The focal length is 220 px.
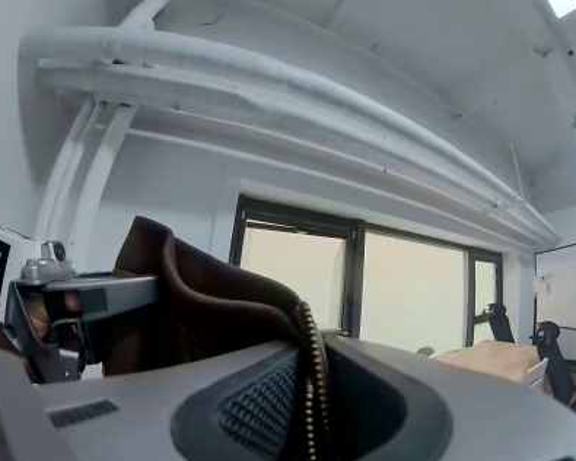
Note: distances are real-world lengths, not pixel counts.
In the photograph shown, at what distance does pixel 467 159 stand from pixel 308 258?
4.019ft

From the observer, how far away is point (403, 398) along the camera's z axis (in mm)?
52

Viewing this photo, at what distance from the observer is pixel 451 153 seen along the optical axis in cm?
96.9

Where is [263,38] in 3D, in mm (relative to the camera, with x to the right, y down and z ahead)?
(-208, -1353, 1280)

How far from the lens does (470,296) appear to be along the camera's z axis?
6.431ft

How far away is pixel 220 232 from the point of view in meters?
1.096

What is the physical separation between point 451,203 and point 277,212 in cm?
146.4

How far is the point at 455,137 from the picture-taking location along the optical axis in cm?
173.4

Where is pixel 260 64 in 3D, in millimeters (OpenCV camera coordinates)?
(-112, -594, 689)

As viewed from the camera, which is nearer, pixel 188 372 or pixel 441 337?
pixel 188 372

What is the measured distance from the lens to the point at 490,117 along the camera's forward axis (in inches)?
67.10

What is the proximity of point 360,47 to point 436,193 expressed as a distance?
53.63 inches

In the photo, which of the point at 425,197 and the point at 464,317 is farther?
the point at 464,317

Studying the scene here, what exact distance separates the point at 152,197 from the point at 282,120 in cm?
74.2

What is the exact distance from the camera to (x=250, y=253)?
1.471 meters

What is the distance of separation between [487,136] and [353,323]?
2.724 m

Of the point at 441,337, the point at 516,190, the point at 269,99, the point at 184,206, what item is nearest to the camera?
the point at 269,99

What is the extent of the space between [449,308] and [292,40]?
112.30 inches

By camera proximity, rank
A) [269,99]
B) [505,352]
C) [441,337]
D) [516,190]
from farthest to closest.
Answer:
[516,190] → [441,337] → [505,352] → [269,99]

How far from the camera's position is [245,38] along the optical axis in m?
1.243

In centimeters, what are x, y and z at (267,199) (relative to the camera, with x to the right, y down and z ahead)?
(-13.4, -20.3, 142.6)

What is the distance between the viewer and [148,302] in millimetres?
181

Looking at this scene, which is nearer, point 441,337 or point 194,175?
point 194,175
